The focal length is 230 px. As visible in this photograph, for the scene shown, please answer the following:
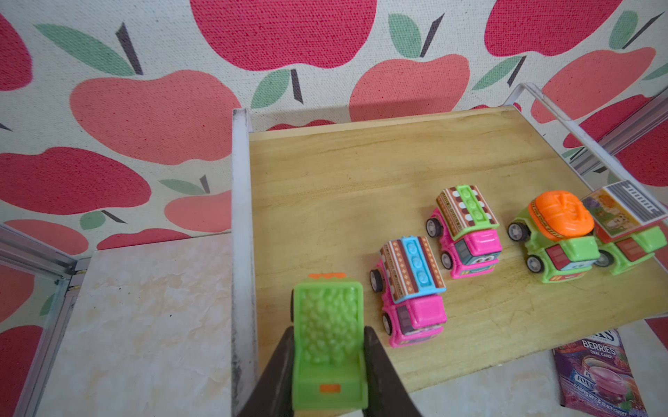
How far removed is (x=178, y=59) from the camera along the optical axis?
0.252 metres

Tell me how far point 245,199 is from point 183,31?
0.673ft

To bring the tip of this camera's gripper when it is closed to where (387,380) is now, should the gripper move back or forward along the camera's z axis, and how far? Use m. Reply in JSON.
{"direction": "back", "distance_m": 0.028}

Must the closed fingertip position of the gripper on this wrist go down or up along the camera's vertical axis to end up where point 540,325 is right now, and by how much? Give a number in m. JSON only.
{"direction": "down", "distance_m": 0.019}

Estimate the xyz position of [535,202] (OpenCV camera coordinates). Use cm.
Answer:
(13.7, -0.1, 15.5)

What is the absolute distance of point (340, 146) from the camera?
0.210 m

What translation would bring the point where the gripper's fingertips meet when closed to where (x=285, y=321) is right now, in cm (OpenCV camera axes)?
(-2.5, 1.3, 4.1)

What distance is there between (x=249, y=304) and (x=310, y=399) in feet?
0.176

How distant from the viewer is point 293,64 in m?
0.284

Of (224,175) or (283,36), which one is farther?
(224,175)

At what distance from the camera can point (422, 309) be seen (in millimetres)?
115

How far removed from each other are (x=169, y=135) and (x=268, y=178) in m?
0.225

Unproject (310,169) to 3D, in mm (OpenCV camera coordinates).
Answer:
(-15, -27, 194)

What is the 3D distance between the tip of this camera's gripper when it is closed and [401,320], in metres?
0.046

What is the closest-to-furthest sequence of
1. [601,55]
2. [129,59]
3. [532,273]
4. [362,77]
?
[532,273] < [129,59] < [362,77] < [601,55]

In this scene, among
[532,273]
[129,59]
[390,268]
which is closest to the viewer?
[390,268]

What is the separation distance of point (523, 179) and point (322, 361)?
220 mm

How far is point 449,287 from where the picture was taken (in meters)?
0.151

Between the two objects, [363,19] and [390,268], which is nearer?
[390,268]

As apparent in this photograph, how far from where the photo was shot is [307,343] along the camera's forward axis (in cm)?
8.3

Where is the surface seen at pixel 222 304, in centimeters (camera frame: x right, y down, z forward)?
(-20.3, 18.1, 44.6)

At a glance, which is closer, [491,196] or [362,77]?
[491,196]

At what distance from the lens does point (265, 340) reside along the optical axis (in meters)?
0.130

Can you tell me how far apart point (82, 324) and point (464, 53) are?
743 mm

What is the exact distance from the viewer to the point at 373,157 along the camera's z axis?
0.205 meters

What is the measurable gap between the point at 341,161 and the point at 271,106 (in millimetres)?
173

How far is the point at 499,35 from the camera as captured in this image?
0.311 metres
